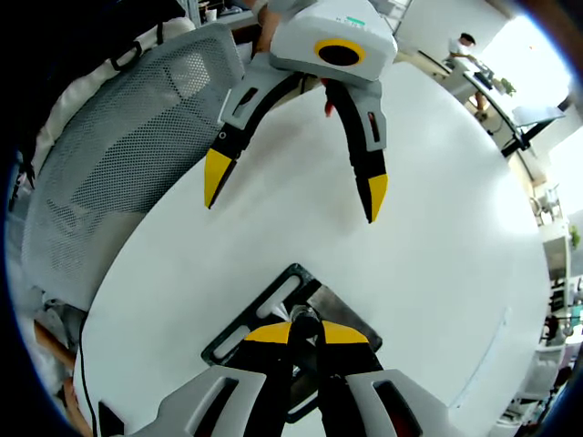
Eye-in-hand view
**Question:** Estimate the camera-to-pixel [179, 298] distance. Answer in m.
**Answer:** 0.176 m

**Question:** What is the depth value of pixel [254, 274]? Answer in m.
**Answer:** 0.191 m

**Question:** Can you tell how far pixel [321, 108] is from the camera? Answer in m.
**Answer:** 0.250 m

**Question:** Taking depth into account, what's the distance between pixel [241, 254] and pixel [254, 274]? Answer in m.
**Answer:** 0.025 m

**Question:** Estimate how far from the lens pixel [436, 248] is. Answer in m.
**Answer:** 0.218 m

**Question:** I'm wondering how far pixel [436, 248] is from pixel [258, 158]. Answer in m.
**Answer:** 0.264 m

